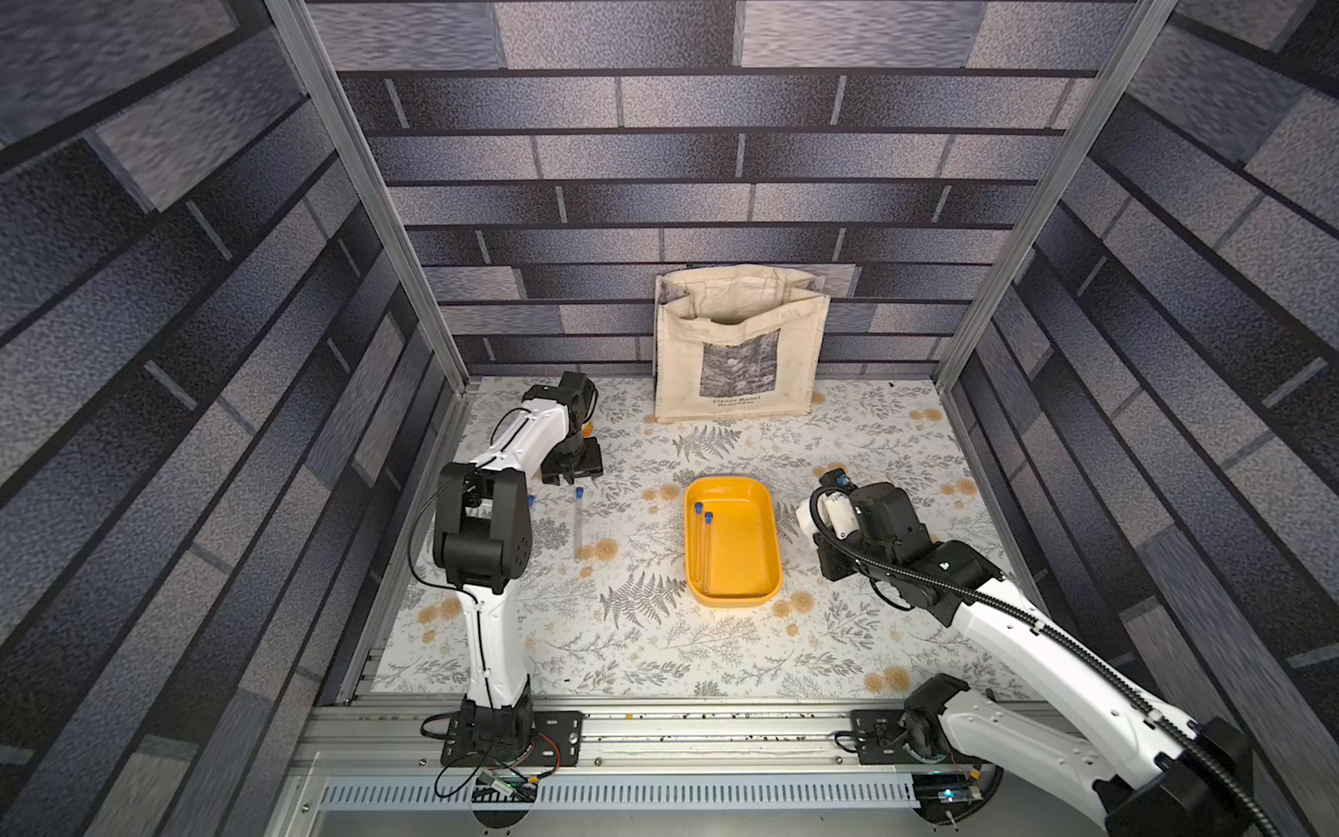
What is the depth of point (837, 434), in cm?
113.8
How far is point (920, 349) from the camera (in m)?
1.221
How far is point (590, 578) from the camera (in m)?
0.920
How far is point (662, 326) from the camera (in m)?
0.975
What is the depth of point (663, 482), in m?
1.053
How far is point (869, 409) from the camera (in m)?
1.180
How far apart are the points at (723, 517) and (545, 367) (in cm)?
58.7
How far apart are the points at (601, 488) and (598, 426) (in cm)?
16.5
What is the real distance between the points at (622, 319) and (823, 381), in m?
0.513
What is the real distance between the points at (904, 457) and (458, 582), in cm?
91.1
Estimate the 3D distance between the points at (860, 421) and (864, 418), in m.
0.019
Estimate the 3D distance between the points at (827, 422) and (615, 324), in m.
0.534
